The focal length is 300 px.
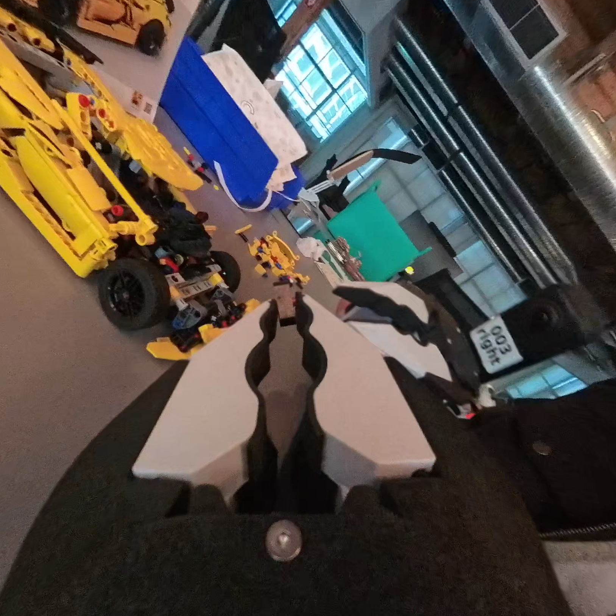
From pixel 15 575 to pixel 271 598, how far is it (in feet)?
0.14

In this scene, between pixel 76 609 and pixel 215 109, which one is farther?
pixel 215 109

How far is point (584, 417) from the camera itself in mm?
331

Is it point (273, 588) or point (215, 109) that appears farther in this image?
point (215, 109)

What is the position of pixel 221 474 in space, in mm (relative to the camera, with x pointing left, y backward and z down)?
(19, -62, 36)

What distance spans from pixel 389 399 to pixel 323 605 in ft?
0.16

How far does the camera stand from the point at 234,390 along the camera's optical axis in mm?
81

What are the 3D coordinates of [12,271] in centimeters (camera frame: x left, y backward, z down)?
(15.3, -15.0, -1.8)

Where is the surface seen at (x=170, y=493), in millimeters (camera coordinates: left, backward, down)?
(27, -56, 37)

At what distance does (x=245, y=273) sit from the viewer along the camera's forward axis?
389 mm

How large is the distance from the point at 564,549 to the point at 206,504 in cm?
35.8

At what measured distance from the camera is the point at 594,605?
23.4 centimetres

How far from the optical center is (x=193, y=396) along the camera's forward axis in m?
0.08

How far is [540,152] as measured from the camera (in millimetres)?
4444

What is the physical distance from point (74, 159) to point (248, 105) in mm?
542

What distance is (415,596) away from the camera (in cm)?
4.2

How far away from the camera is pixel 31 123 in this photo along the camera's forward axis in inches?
5.98

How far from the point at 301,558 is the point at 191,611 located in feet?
0.06

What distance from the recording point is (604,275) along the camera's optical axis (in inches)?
178.93

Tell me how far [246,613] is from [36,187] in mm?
225
